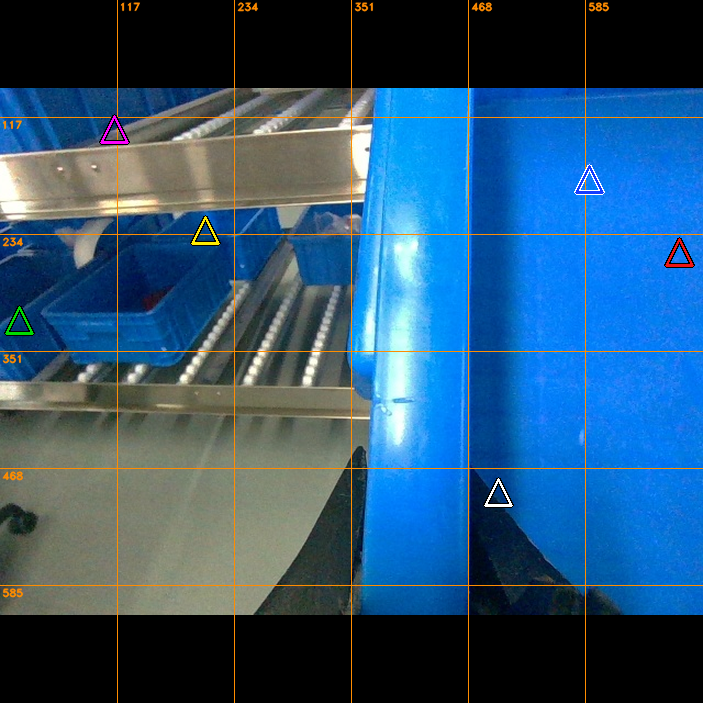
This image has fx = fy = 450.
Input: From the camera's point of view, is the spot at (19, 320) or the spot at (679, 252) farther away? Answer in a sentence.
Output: From the camera's viewpoint, the farther of the spot at (679, 252) and the spot at (19, 320) is the spot at (19, 320).
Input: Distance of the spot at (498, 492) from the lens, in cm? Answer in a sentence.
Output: The camera is separated from the spot at (498, 492) by 20.7 centimeters.
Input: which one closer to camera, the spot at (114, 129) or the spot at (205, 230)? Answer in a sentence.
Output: The nearer to the camera, of the spot at (114, 129) and the spot at (205, 230), is the spot at (114, 129).
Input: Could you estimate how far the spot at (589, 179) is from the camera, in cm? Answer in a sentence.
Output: From the lens, the spot at (589, 179) is about 24.7 centimeters away.
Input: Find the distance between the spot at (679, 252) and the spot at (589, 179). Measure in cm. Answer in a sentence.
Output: The 3D distance between the spot at (679, 252) and the spot at (589, 179) comes to 6.1 centimeters.
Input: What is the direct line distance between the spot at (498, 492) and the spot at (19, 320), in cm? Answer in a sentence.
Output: The spot at (498, 492) and the spot at (19, 320) sit about 130.3 centimeters from each other.
